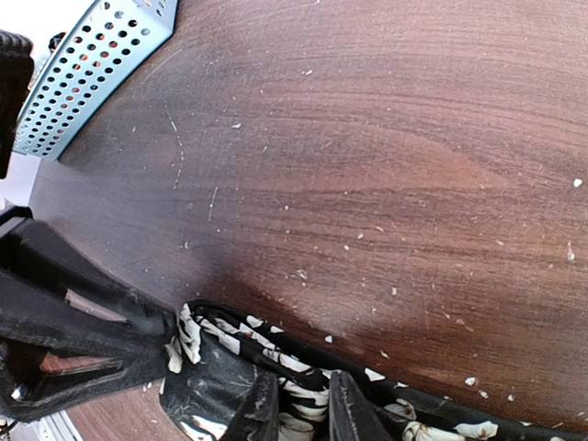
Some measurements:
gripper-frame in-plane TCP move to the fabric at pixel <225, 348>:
2.7 cm to the left / 0.6 cm up.
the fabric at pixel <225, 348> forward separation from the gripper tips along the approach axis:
1.1 cm.
